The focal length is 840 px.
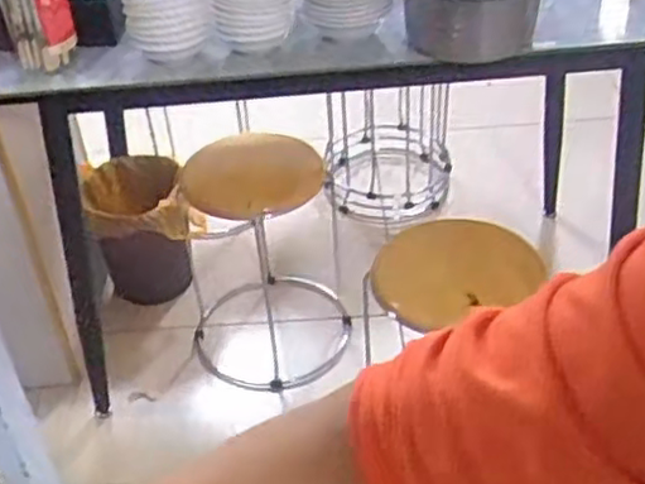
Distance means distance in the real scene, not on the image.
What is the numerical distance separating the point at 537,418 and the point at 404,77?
113.0cm

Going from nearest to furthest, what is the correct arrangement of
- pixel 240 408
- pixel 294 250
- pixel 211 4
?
1. pixel 211 4
2. pixel 240 408
3. pixel 294 250

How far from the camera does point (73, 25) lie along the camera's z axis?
1.36m

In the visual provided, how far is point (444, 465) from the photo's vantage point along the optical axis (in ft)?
0.95

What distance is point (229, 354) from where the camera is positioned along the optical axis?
1912 millimetres

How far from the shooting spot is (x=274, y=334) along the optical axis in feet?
6.41

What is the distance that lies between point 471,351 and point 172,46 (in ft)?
3.78

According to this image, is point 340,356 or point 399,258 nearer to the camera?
point 399,258

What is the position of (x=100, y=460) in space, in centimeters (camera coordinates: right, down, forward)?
(-46.4, 45.6, 174.9)

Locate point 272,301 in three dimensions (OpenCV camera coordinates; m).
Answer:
(-0.122, 0.143, 2.027)

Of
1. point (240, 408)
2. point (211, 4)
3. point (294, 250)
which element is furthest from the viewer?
point (294, 250)

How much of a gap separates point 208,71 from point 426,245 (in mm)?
464

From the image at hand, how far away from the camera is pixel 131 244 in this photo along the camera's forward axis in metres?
1.93

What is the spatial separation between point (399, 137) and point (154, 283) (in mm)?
918

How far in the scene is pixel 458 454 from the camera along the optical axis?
287 mm

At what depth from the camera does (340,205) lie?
2.28 m

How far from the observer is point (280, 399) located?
1.85 meters

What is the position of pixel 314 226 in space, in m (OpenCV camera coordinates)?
(-0.020, -0.041, 2.272)

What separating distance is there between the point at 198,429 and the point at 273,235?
591mm

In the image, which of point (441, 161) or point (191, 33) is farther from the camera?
point (441, 161)

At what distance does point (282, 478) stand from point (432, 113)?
2.26 metres

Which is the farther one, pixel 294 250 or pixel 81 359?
pixel 294 250

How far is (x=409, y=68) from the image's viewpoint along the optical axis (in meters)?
1.37
